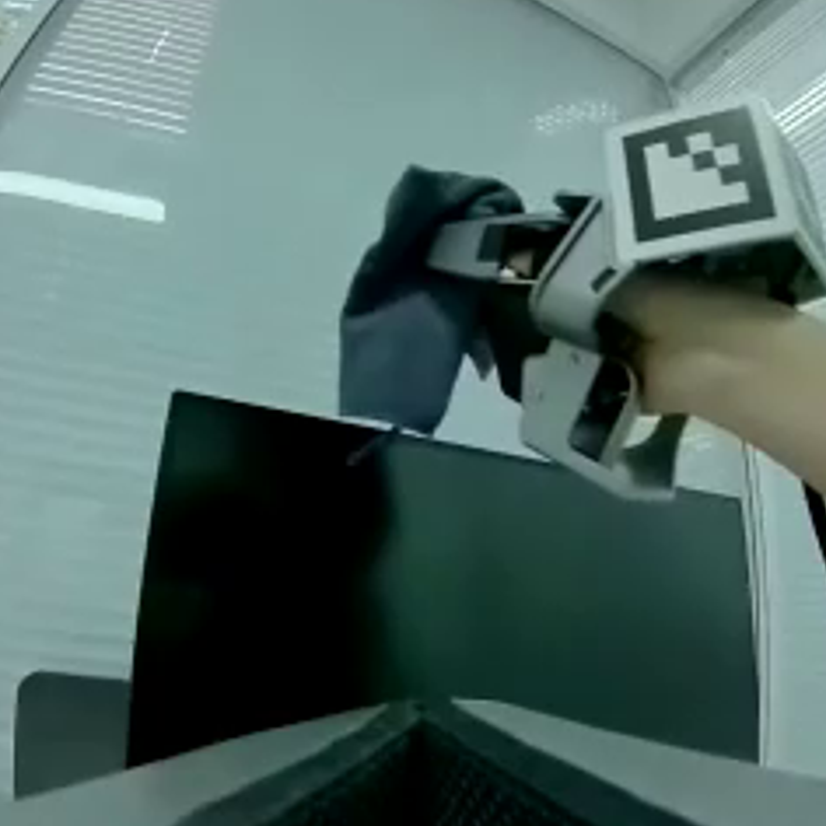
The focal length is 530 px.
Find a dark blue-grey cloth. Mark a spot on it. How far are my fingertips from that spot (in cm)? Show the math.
Where the fingertips would meet: pixel (446, 692), depth ~ 11.0 cm
Dark blue-grey cloth: pixel (407, 316), depth ~ 29.4 cm
Forward = object depth - fingertip depth = 29.4 - 11.0 = 18.4 cm
Right of the fingertips ~ -0.9 cm
Down from the fingertips ~ -12.9 cm
Straight-line distance = sqrt(forward**2 + right**2 + down**2) = sqrt(18.4**2 + (-0.9)**2 + (-12.9)**2) = 22.5 cm
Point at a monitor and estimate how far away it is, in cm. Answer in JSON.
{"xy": [327, 565], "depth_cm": 35.1}
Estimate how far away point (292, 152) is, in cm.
64.5
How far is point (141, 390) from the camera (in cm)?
50.7
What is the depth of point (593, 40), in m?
1.07
